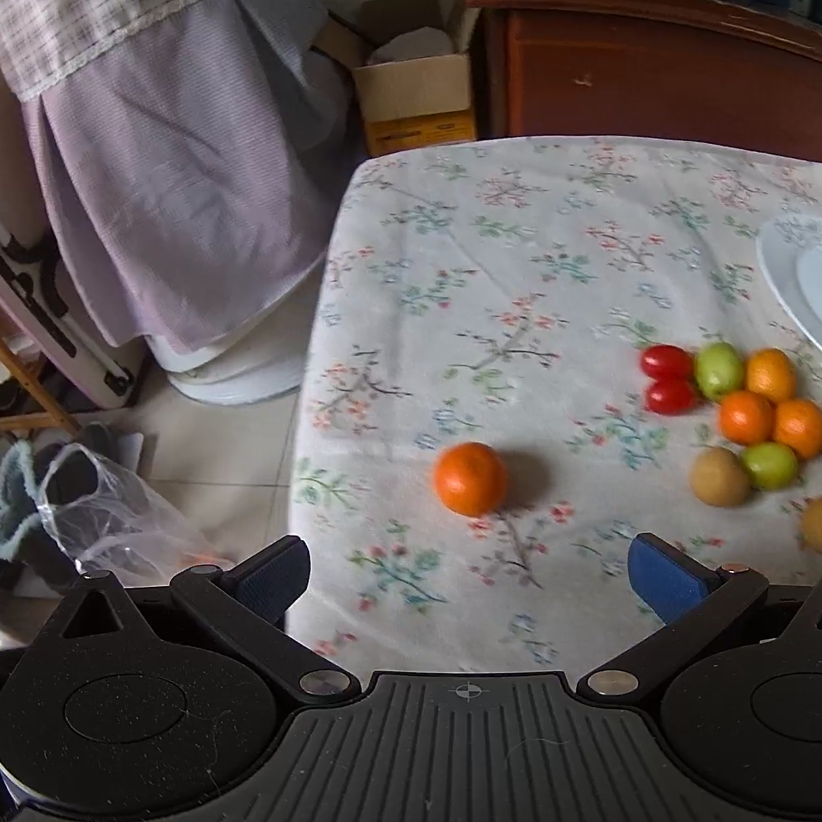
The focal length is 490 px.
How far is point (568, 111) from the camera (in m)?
0.365
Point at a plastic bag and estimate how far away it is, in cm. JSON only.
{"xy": [120, 513], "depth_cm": 43.2}
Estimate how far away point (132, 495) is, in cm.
44.2
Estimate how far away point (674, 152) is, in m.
0.381
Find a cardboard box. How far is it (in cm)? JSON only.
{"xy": [413, 98], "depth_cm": 45.3}
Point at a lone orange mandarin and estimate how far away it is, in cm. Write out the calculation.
Position in the image: (471, 478)
Opposite edges: (431, 480), (508, 480)
Span in pixels = 508 - 431 = 77 px
Actual span ≈ 3.3 cm
Distance = focal length * actual span / span in pixels = 490 * 3.3 / 77 = 21.0 cm
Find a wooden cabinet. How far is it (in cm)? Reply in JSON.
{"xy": [680, 78], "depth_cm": 32.6}
